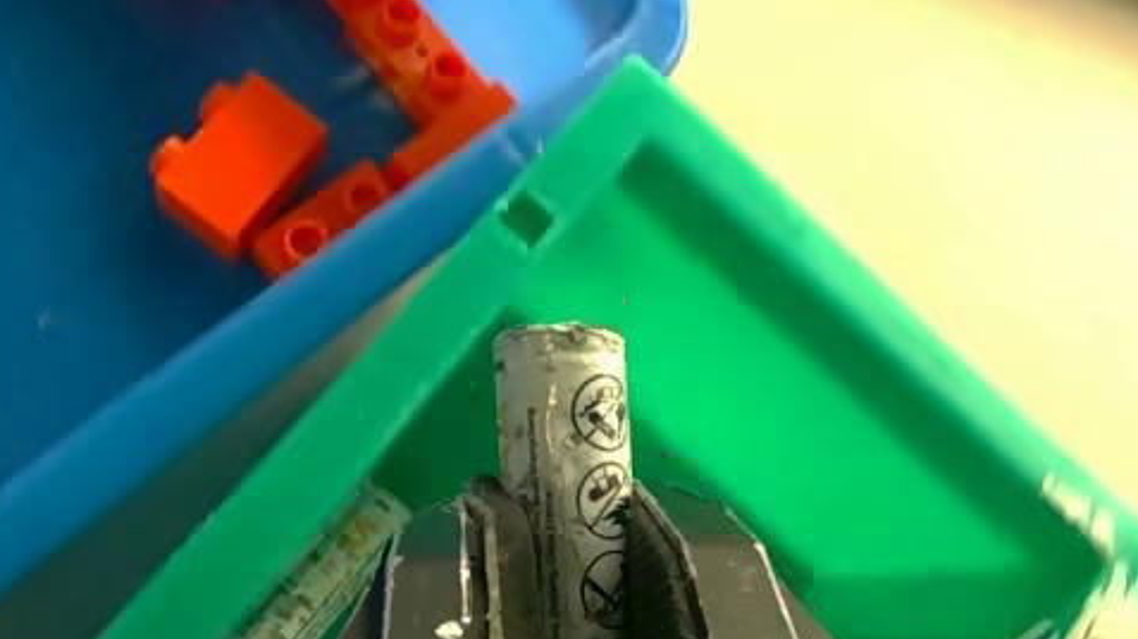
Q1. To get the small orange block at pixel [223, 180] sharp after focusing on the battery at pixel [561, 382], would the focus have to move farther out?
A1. yes

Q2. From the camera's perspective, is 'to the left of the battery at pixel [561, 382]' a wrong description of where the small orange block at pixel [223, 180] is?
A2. no

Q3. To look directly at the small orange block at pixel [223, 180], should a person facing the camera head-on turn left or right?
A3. right

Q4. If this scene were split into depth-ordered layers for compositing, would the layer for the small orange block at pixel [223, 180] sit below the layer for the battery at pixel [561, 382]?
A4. yes

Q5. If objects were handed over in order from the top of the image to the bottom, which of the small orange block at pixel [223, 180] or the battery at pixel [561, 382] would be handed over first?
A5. the small orange block

